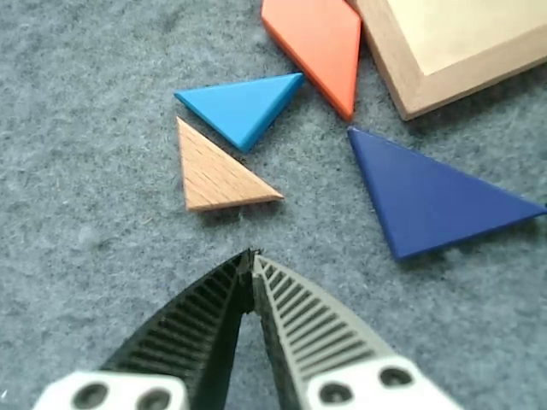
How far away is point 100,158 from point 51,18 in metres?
0.066

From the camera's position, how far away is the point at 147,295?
5.69 inches

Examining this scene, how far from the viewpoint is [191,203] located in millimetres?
135

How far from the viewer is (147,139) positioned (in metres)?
0.150

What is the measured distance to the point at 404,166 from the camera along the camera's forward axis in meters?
0.125

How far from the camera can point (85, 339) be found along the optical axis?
5.77 inches

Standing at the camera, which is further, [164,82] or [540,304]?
[164,82]

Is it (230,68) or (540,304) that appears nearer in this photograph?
(540,304)

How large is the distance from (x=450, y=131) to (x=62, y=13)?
0.161 metres

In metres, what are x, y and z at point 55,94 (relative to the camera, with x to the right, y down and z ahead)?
(-0.088, -0.045, 0.158)

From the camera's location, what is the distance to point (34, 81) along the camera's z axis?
16.0 cm

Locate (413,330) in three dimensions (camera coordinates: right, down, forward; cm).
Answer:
(4.7, 4.2, 12.8)

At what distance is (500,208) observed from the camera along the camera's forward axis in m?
0.119

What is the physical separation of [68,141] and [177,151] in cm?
4.6

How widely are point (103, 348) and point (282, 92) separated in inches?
4.51

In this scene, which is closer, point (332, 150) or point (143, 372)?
point (143, 372)

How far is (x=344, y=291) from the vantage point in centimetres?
13.3
